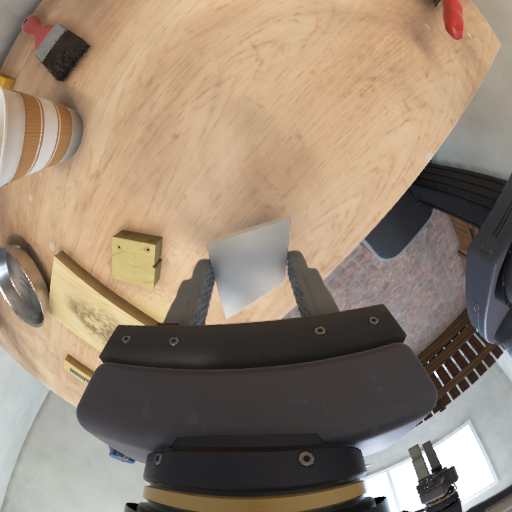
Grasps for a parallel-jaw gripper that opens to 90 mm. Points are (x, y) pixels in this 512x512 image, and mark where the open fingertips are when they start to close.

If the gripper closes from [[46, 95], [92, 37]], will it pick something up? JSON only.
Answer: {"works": false, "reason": "off_balance"}

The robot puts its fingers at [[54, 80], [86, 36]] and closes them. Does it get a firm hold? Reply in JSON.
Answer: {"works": false, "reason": "off_balance"}

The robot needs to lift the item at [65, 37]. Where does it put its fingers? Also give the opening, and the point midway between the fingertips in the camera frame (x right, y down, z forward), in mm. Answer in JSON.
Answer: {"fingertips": [[35, 64], [69, 18]], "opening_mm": 73, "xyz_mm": [-257, -270, 79]}

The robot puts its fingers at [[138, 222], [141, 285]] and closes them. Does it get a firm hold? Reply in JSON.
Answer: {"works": true}

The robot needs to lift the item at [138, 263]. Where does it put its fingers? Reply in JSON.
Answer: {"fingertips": [[137, 219], [143, 288]]}

